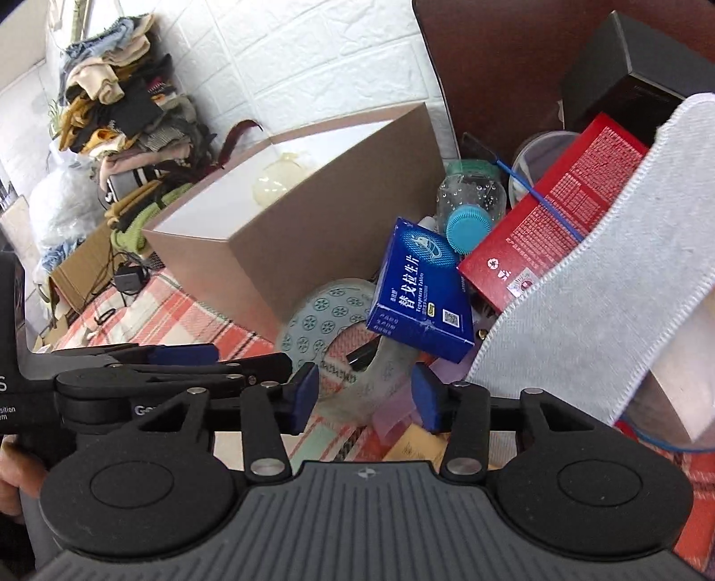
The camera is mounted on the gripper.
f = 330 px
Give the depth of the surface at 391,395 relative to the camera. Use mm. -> 191 mm
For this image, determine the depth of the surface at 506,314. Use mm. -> 150 mm
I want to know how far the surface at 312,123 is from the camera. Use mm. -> 435 mm
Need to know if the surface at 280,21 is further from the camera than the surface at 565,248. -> yep
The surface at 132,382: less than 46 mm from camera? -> nope
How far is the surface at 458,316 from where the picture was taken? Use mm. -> 178 mm
